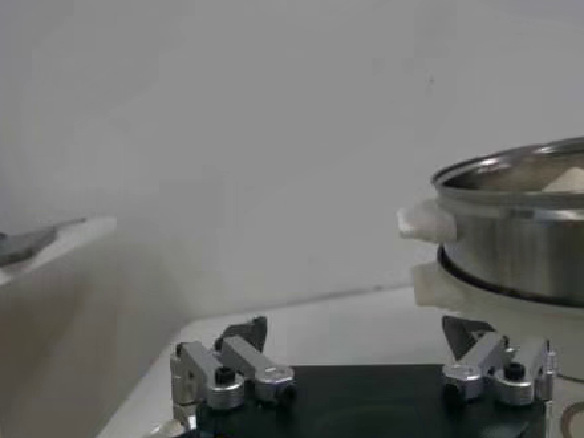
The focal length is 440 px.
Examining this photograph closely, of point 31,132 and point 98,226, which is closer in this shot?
point 98,226

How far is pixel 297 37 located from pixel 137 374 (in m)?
0.655

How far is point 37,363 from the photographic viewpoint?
33.24 inches

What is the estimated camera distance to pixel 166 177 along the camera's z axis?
2.440 feet

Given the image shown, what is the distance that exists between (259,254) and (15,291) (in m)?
0.445

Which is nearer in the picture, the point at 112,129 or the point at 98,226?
the point at 98,226

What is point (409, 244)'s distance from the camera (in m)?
0.715

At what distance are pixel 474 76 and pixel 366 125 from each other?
7.07 inches

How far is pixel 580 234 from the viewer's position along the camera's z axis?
237 mm

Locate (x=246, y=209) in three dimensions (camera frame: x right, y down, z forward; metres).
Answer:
(-0.074, -0.016, 0.738)

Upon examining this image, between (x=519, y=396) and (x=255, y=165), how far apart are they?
61.3 centimetres

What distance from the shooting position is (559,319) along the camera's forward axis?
0.261 meters

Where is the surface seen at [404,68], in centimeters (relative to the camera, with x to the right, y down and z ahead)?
(17.3, -23.1, 65.7)

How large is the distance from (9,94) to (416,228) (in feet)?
2.357

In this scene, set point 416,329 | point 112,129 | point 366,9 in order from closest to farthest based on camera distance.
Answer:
point 416,329 → point 366,9 → point 112,129

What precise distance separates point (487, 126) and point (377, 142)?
17.4 centimetres

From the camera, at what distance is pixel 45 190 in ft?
2.541

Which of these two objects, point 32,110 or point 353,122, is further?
point 32,110

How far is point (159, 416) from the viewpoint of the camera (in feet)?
1.695

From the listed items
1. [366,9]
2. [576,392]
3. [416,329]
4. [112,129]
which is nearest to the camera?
[576,392]

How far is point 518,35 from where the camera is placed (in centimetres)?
62.3

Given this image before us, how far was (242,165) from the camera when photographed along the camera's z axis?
723 millimetres

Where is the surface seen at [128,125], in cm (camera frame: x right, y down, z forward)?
(-26.4, -15.1, 73.3)
